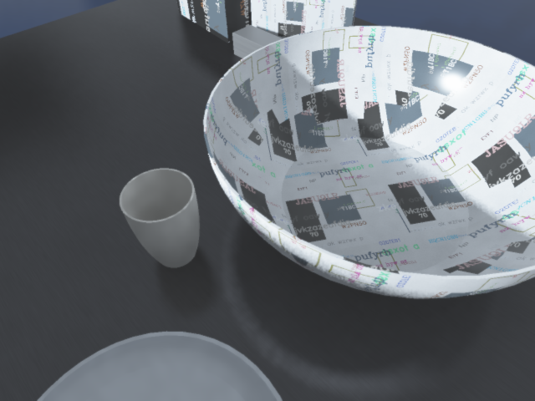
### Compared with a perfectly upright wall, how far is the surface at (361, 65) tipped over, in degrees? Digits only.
24

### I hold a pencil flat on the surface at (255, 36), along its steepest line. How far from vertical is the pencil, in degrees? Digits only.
90

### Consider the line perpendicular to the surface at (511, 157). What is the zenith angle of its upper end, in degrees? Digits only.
52

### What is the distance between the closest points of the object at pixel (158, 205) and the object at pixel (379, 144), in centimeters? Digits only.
1.6

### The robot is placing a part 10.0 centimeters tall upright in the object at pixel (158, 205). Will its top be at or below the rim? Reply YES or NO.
NO.

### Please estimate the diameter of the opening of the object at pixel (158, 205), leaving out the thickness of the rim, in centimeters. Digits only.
4.4

